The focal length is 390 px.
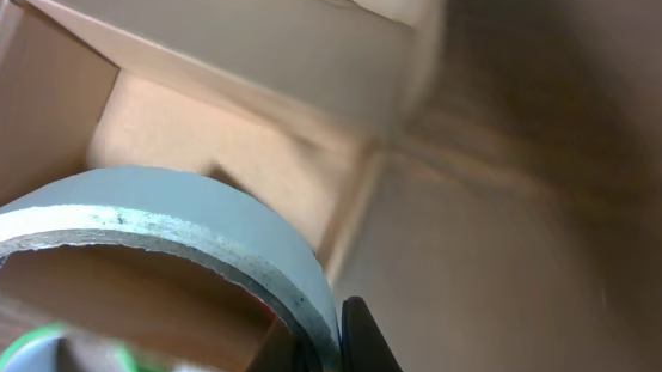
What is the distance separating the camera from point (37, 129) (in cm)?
21.6

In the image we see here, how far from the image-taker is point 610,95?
291 millimetres

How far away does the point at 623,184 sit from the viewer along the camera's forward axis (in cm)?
29.1

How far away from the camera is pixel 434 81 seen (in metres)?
0.285

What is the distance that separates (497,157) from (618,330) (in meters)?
0.160

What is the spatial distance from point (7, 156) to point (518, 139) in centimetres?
32.2

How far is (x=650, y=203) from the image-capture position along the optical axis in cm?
29.2

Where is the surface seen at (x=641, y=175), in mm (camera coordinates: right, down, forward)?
(236, -8, 292)

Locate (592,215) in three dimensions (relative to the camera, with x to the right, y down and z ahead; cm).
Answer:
(19.7, 2.2, 29.0)

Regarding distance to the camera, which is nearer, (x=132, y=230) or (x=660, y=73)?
(x=132, y=230)

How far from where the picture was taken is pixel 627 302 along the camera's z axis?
290 mm

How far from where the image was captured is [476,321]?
284 millimetres

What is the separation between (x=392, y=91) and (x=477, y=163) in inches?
3.22

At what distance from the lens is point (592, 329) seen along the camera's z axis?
0.946ft

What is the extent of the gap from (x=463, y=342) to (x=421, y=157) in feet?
0.458

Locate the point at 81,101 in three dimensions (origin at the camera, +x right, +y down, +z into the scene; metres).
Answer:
(-0.158, -0.054, 0.244)

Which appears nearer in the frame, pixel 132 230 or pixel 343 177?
pixel 132 230

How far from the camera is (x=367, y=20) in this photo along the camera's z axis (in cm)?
28.3

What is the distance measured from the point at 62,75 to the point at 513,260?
31.8cm

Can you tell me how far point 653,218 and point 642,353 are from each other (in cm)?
10.2

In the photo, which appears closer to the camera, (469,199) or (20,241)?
(20,241)
